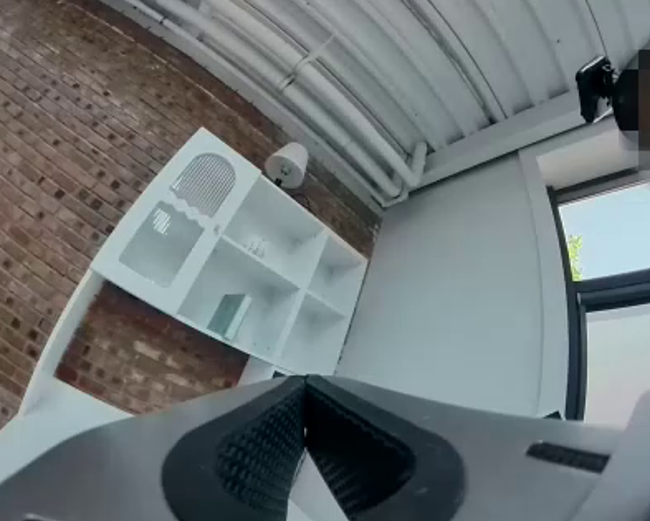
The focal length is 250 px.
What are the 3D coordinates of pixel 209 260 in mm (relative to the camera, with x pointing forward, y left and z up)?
(1001, 495, 0)

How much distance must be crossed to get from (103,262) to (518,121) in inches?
82.90

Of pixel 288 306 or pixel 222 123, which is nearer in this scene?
pixel 288 306

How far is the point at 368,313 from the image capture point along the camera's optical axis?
1.534m

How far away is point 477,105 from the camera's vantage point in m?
1.328

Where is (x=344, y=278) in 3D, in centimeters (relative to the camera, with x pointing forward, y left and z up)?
(132.2, -10.6, -9.6)

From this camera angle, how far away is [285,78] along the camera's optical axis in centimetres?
117.3

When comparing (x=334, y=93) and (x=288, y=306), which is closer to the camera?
(x=288, y=306)

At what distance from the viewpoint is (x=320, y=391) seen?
0.095 m

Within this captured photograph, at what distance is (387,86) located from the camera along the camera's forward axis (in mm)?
1399

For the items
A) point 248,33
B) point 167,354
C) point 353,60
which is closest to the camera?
point 167,354

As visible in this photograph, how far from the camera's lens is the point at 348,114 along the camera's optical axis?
4.046 feet

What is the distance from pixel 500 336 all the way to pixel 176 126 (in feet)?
5.871

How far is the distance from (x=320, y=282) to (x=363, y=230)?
2.020 ft

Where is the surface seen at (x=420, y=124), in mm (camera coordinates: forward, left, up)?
(1563, -674, 930)

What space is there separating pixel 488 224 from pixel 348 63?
126.6 centimetres

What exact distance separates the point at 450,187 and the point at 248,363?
162.4cm

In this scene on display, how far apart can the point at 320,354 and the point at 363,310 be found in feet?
1.772

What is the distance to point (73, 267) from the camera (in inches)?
27.29

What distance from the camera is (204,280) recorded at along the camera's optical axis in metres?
0.977

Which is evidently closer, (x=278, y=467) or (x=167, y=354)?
(x=278, y=467)

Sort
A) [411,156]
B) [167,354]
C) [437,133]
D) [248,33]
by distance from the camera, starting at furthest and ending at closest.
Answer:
[411,156] > [437,133] > [248,33] > [167,354]

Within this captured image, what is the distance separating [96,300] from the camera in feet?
2.422
